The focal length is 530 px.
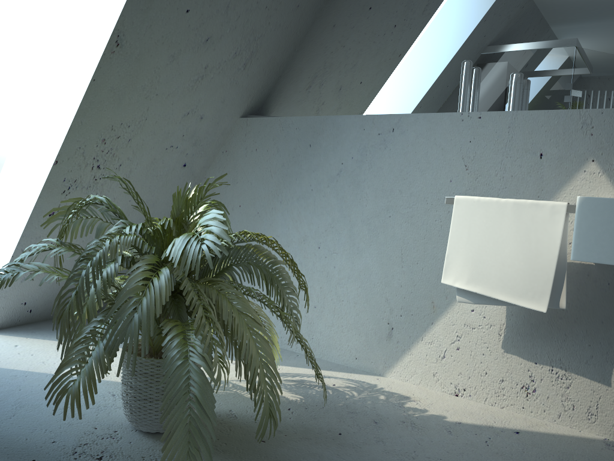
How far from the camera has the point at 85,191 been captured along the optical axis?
2590mm

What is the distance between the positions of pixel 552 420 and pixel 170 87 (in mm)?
2179

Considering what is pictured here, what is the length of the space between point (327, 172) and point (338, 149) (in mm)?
128

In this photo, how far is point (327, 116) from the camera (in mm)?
2641

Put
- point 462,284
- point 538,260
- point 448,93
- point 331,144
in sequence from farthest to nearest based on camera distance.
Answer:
point 331,144 → point 448,93 → point 462,284 → point 538,260

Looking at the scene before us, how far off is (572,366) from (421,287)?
671 mm

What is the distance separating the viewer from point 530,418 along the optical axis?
2.14m

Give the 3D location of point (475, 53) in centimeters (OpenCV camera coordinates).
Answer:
(74, -78, 234)

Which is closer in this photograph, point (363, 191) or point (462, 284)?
point (462, 284)

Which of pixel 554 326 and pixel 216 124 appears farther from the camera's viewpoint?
pixel 216 124

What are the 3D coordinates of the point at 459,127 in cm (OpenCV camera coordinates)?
(65, -44, 227)

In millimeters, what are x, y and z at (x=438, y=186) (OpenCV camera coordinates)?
(578, -191, 2334)

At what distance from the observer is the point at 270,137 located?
9.34 feet

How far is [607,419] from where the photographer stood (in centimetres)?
200

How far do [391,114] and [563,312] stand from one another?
3.66 ft

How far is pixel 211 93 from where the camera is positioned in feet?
8.82

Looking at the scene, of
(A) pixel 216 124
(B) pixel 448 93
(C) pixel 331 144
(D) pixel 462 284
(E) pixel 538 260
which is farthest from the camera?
(A) pixel 216 124

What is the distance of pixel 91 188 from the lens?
2.60 meters

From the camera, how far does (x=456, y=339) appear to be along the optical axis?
2314 millimetres

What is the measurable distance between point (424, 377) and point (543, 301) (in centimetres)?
71

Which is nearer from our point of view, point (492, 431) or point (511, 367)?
point (492, 431)

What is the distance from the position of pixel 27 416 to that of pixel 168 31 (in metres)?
1.60

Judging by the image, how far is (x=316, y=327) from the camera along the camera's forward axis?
8.93 feet
